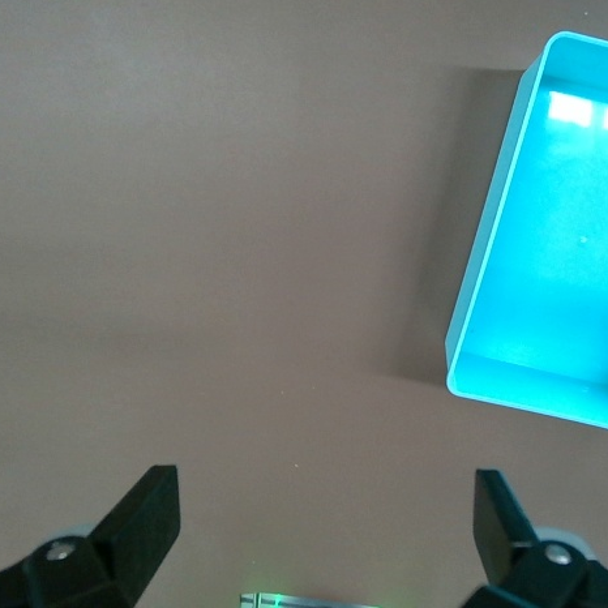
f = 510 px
How close are the fingertips to the bin located at (x=557, y=402), distance-wise? In m, please. Tell me briefly. Not visible? Then just say "null". Answer: Approximately 0.391 m.
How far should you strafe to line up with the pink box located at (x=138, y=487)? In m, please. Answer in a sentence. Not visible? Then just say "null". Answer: null
